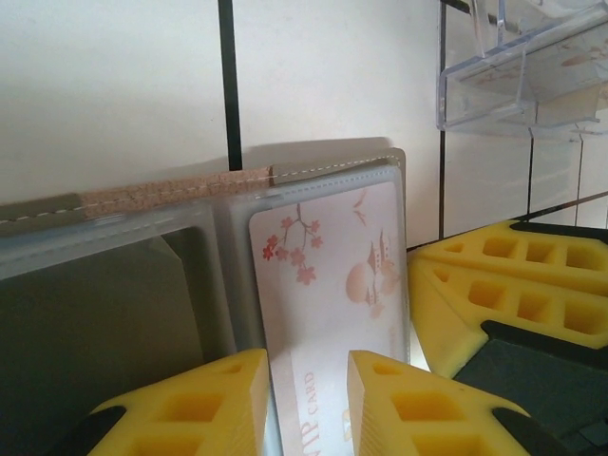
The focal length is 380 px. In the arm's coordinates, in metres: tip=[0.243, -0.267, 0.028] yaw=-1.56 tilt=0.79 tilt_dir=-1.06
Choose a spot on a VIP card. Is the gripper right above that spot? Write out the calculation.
VIP card: at (332, 275)
Going straight down, the gripper lands at: (289, 357)
Error right in the image ≈ 0.016 m
Error up in the image ≈ 0.019 m
Image right, in the arm's axes = (cos(yaw), sin(yaw)) = (cos(-1.56), sin(-1.56)) = (0.011, -1.000)
Image up, in the arm's axes = (-sin(yaw), cos(yaw)) = (1.000, 0.011)
Move = error right × image right + error up × image up = 0.016 × (0.011, -1.000) + 0.019 × (1.000, 0.011) = (0.019, -0.016) m
Goal = tip + move = (0.243, -0.267) + (0.019, -0.016) = (0.262, -0.283) m
Distance to move = √(0.019² + (-0.016)²) = 0.025 m
Lined up (within 0.02 m)? 0.025 ≥ 0.02, so no
